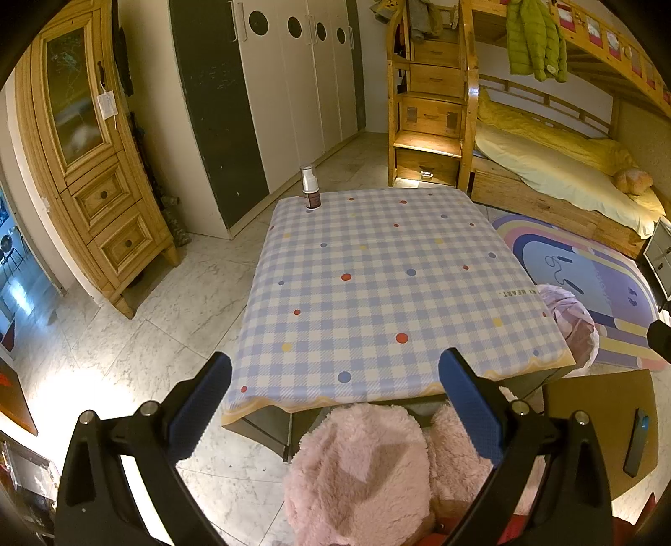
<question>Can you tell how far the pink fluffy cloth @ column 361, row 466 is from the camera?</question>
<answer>20.7 cm</answer>
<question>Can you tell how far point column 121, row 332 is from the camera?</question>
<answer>86.3 cm</answer>
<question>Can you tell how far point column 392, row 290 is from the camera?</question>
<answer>35.3 cm</answer>
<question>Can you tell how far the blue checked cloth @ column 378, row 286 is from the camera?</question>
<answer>36.1 cm</answer>
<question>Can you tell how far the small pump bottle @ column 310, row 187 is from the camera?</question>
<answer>49.8 cm</answer>
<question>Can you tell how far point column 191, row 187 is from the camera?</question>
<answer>104.5 cm</answer>
